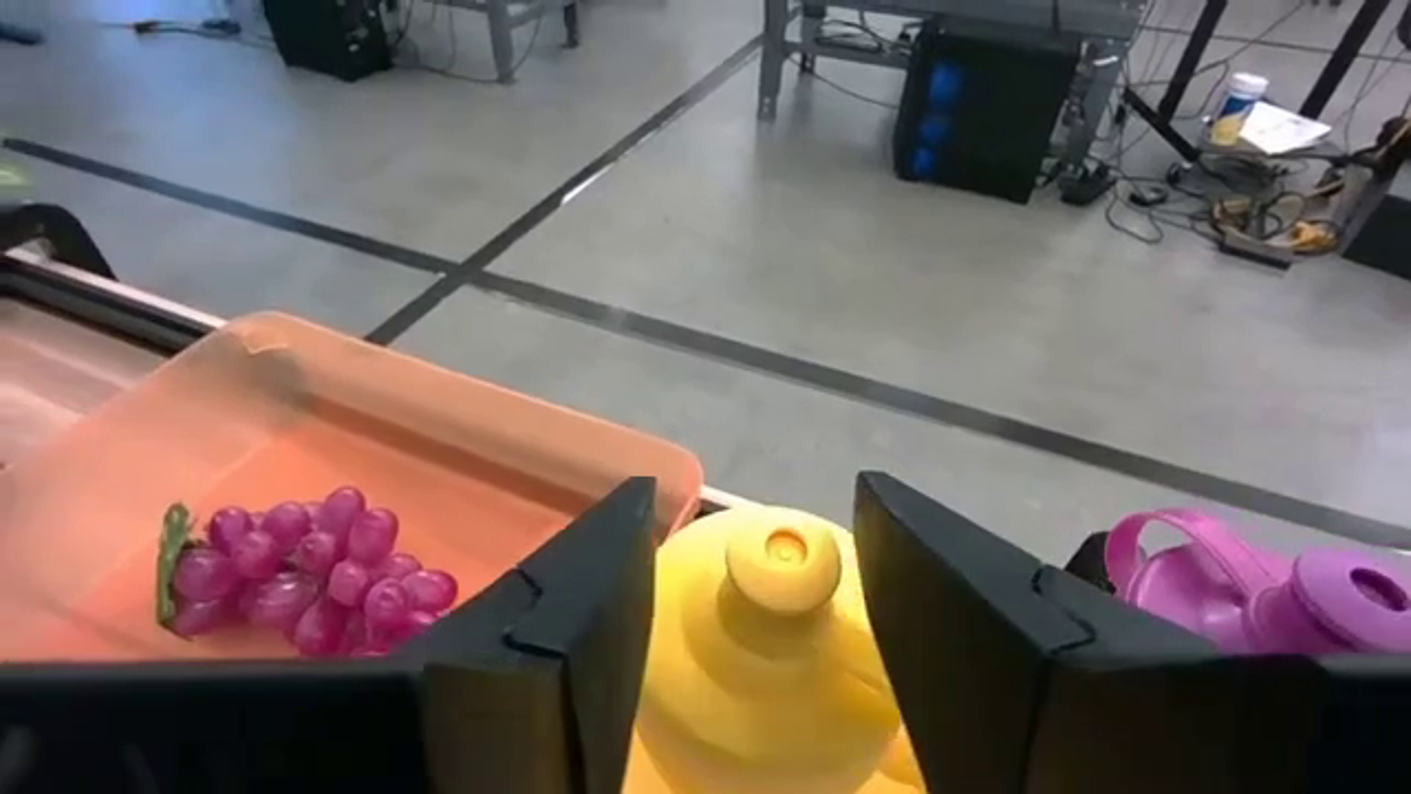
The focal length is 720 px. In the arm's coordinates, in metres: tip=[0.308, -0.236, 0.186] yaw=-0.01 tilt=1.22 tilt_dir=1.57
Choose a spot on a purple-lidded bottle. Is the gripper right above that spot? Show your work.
Purple-lidded bottle: pixel (1304, 596)
Where the gripper would land: (772, 513)
Gap right in the picture ≈ 0.080 m
Gap up in the picture ≈ -0.009 m
Picture right, in the arm's axes = (cos(yaw), sin(yaw)) = (cos(-0.01), sin(-0.01)) = (1.000, -0.010)
Picture up, in the arm's axes = (-sin(yaw), cos(yaw)) = (0.010, 1.000)
Move = gap right · picture right + gap up · picture up = 0.080 · (1.000, -0.010) + (-0.009) · (0.010, 1.000) = (0.080, -0.010) m
Target = tip + move = (0.308, -0.236) + (0.080, -0.010) = (0.388, -0.246) m
Length of the move = √(0.080² + (-0.010)²) = 0.081 m
Lined up (within 0.02 m)? 0.081 ≥ 0.02, so no
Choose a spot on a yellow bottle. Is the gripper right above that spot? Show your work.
Yellow bottle: pixel (770, 640)
Where the gripper would land: (772, 513)
Gap right in the picture ≈ -0.001 m
Gap up in the picture ≈ -0.018 m
Picture right, in the arm's axes = (cos(yaw), sin(yaw)) = (cos(-0.01), sin(-0.01)) = (1.000, -0.010)
Picture up, in the arm's axes = (-sin(yaw), cos(yaw)) = (0.010, 1.000)
Move = gap right · picture right + gap up · picture up = -0.001 · (1.000, -0.010) + (-0.018) · (0.010, 1.000) = (-0.001, -0.018) m
Target = tip + move = (0.308, -0.236) + (-0.001, -0.018) = (0.307, -0.254) m
Length of the move = √((-0.001)² + (-0.018)²) = 0.018 m
Lined up (within 0.02 m)? 0.018 < 0.02, so yes
